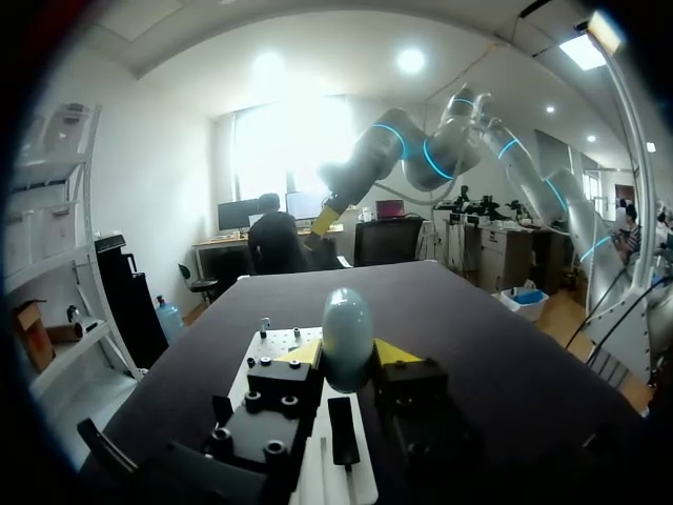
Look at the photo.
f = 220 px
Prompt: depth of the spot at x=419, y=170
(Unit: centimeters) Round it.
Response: 41

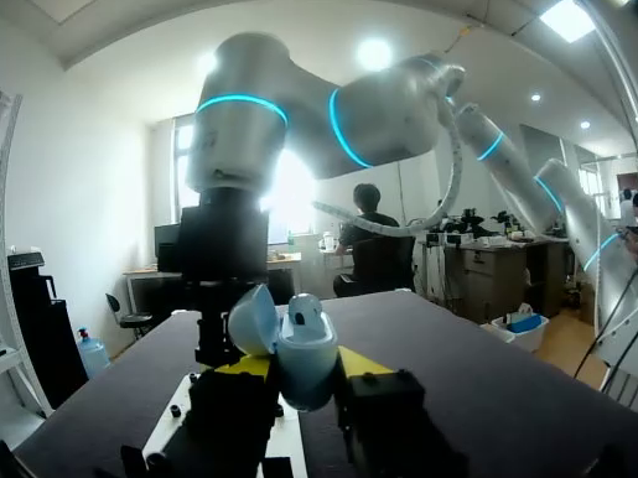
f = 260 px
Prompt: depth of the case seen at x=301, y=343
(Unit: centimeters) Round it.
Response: 10

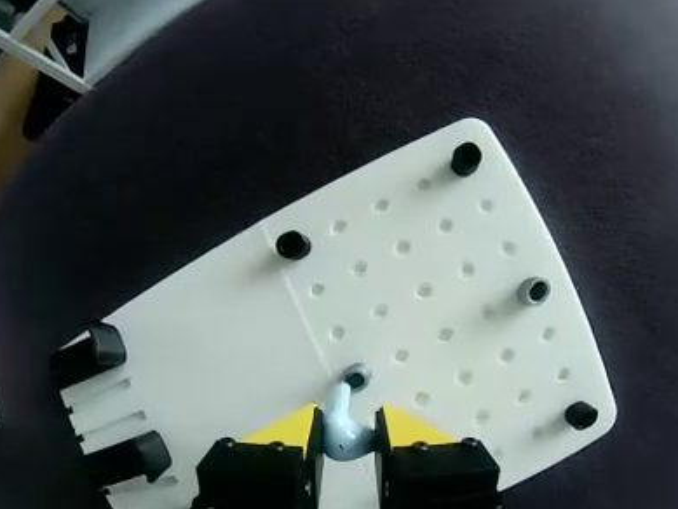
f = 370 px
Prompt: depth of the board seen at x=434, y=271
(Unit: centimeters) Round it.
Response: 15

